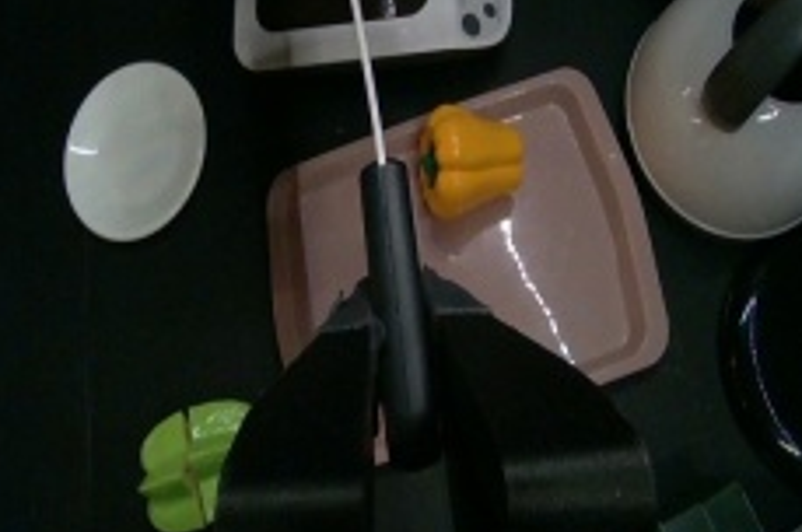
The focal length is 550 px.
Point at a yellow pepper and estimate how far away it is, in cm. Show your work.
Pixel: (467, 159)
Edge pixels: (422, 162), (523, 162)
Apparent size = 523 − 422 = 101 px
Physical size ≈ 6.0 cm
Distance from the camera = focal length × physical size ÷ apparent size = 550 × 6.0 ÷ 101 = 32.7 cm
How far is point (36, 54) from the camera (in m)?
0.406
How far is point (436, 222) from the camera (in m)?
0.344
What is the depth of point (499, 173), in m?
0.320
